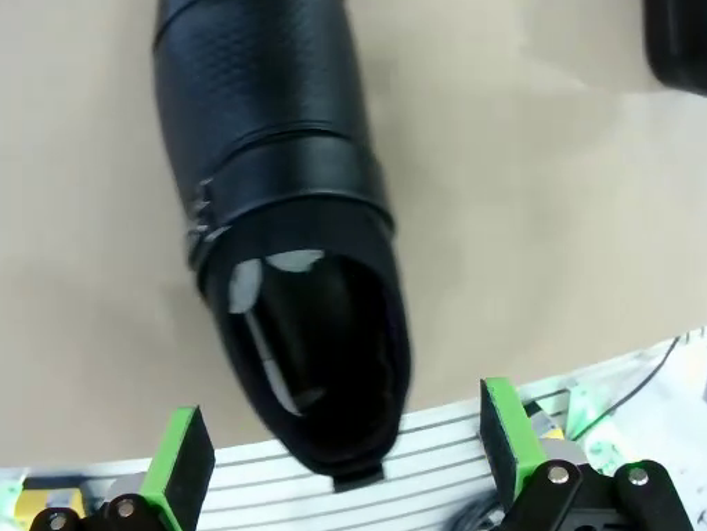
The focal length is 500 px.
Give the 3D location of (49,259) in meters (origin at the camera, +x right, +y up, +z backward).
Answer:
(-0.159, 0.003, -0.229)

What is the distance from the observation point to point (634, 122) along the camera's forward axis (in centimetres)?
27.2

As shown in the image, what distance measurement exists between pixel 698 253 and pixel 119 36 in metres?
0.40

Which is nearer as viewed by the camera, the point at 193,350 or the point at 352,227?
the point at 352,227

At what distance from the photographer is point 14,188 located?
0.21 metres

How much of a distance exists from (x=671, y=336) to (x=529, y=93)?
0.23m

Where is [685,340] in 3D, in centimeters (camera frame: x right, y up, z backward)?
(39.5, -9.0, -50.1)

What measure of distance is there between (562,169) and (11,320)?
1.069 ft

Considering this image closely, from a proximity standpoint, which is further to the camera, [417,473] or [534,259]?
[417,473]

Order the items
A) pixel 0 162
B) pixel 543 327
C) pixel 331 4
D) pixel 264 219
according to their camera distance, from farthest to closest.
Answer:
pixel 543 327, pixel 0 162, pixel 331 4, pixel 264 219

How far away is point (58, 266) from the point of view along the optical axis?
0.23 m

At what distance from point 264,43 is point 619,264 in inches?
10.24

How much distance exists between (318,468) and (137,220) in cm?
14.6

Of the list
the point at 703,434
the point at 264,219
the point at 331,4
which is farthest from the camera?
the point at 703,434

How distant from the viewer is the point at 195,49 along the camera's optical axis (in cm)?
17.6

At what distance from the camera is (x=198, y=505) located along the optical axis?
115 mm

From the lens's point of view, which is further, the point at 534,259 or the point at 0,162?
the point at 534,259

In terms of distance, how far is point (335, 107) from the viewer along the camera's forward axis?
0.17 m

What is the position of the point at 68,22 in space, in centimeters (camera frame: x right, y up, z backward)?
(-13.7, 11.8, -19.5)

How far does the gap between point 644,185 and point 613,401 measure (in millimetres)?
307

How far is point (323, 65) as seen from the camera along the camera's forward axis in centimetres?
17.6

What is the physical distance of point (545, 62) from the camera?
249 mm

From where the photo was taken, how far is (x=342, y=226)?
0.516 ft
